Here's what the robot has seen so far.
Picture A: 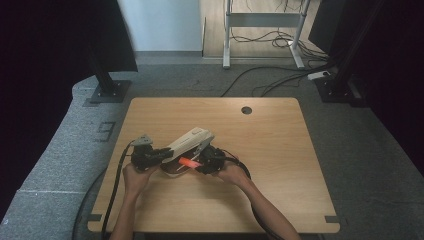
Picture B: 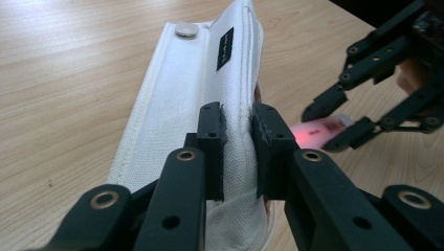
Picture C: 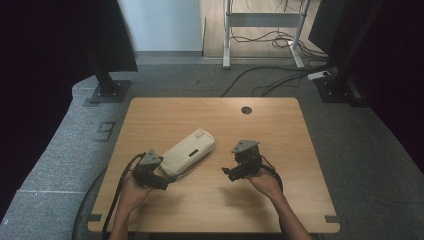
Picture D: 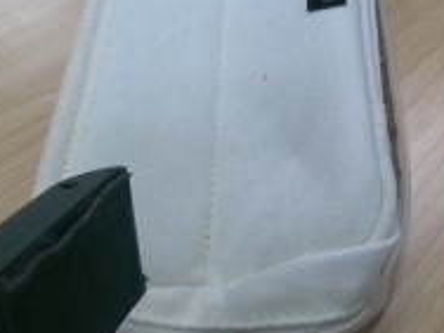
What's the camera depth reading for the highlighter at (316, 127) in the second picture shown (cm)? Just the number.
18.5
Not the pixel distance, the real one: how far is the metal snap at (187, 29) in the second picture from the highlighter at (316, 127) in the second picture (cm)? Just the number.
18.8
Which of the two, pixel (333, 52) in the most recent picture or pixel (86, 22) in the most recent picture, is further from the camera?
pixel (86, 22) in the most recent picture
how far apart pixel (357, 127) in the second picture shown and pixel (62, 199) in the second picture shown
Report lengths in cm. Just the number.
21.1
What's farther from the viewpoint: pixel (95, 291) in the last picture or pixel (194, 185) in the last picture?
pixel (194, 185) in the last picture
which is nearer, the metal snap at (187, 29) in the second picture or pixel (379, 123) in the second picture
pixel (379, 123) in the second picture
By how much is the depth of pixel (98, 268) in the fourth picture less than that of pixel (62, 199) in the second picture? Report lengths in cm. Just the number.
5.8
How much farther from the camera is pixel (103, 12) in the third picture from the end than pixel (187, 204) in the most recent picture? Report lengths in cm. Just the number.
13.0
